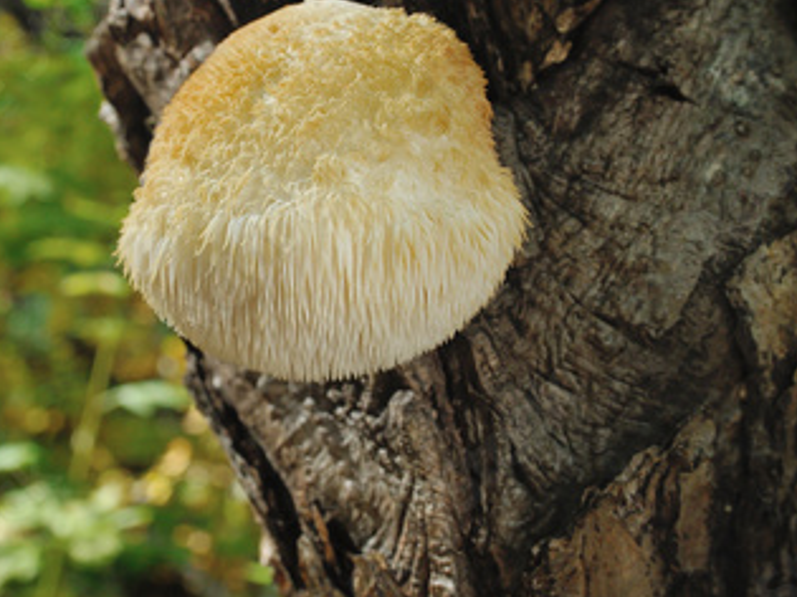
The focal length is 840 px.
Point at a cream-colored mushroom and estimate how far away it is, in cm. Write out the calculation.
Pixel: (327, 196)
Edges: (165, 317), (484, 79)
Span in pixels = √((484 - 165)² + (317 - 79)²) = 398 px
Real span ≈ 14.2 cm
Distance = focal length · real span / span in pixels = 840 · 14.2 / 398 = 30.0 cm
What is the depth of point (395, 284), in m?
0.290
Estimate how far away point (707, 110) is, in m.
0.360
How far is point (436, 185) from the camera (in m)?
0.300
